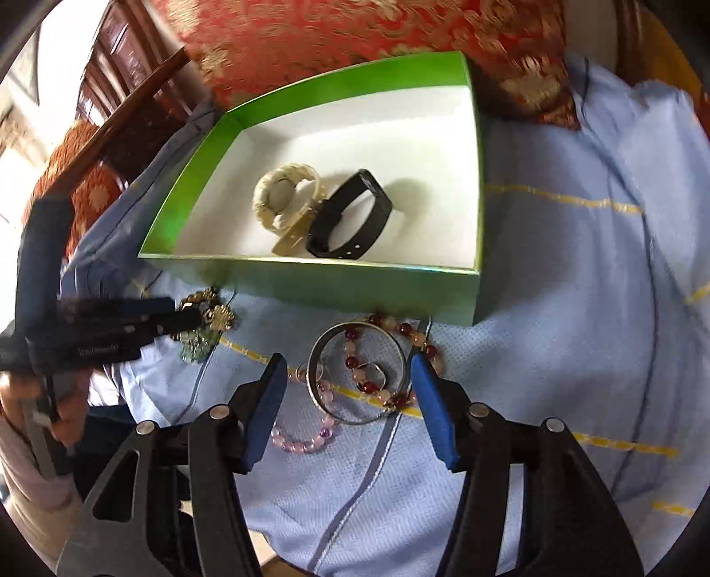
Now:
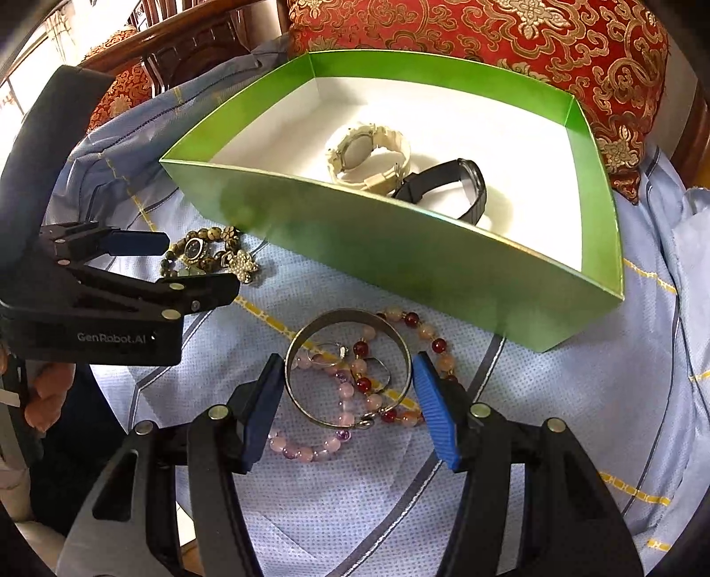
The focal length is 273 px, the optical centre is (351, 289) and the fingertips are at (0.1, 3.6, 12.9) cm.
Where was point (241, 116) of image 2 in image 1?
[195, 185]
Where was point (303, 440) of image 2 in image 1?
[298, 436]
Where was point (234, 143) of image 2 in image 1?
[195, 212]
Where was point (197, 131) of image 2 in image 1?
[164, 211]
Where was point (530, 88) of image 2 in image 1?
[425, 64]
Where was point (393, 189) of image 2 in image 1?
[311, 223]
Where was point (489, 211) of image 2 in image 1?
[402, 207]
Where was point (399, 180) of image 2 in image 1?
[314, 212]
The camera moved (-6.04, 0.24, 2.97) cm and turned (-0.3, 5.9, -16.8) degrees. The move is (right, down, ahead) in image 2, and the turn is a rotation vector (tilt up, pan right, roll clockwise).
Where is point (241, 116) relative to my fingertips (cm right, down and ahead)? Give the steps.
Same point in image 1: (195, 185)
Lens distortion: too large to triangulate
Depth by eye ≈ 19.3 cm
Right of the camera ≈ -9.8 cm
Down from the camera ≈ -15.3 cm
From the fingertips = (right, down, depth) - fingertips = (-9.8, -15.3, 19.3) - (0.1, 3.6, 12.9) = (-9.9, -18.9, 6.4) cm
Between the fingers? no
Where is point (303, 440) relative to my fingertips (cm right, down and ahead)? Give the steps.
Same point in image 1: (298, 436)
Lens distortion: too large to triangulate
Depth by eye ≈ 12.2 cm
Right of the camera ≈ -2.4 cm
Down from the camera ≈ 7.7 cm
From the fingertips = (right, down, depth) - fingertips = (-2.4, 7.7, 12.2) - (0.1, 3.6, 12.9) = (-2.5, 4.1, -0.7) cm
Between the fingers? no
